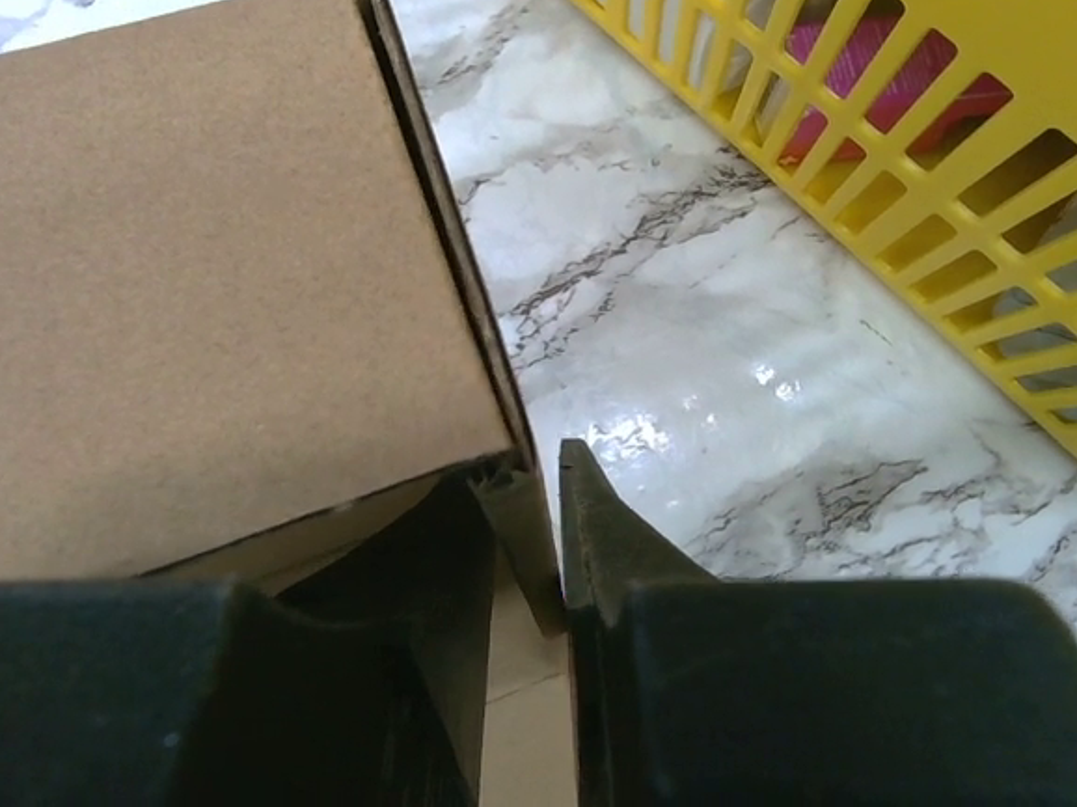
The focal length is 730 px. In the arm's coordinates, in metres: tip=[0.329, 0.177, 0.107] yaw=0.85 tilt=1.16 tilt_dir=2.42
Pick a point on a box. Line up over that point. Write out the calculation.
Box: at (233, 355)
Spot straight below the gripper: (530, 460)
Error right in the picture ~ -0.037 m
Error up in the picture ~ 0.006 m
Picture right, in the arm's axes = (cos(yaw), sin(yaw)) = (cos(0.85), sin(0.85)) = (0.660, 0.751)
Picture up, in the arm's axes = (-sin(yaw), cos(yaw)) = (-0.751, 0.660)
Move = error right * picture right + error up * picture up = -0.037 * (0.660, 0.751) + 0.006 * (-0.751, 0.660) = (-0.029, -0.024) m
Goal = tip + move = (0.329, 0.177) + (-0.029, -0.024) = (0.300, 0.153) m
Distance to move = sqrt((-0.029)**2 + (-0.024)**2) = 0.038 m
Already lined up (within 0.02 m)? 0.038 >= 0.02, so no
